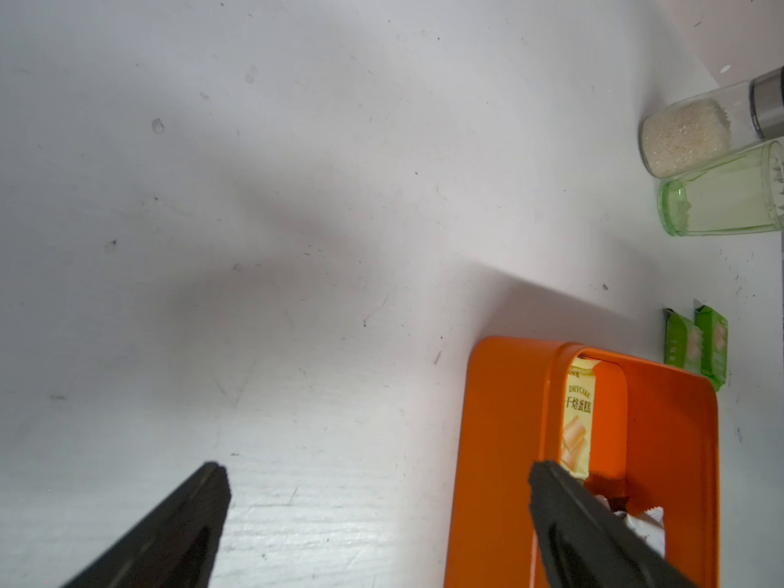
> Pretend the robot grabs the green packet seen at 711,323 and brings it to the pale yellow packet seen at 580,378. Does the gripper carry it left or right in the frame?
Left
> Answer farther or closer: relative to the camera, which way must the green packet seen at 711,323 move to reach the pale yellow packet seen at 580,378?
Closer
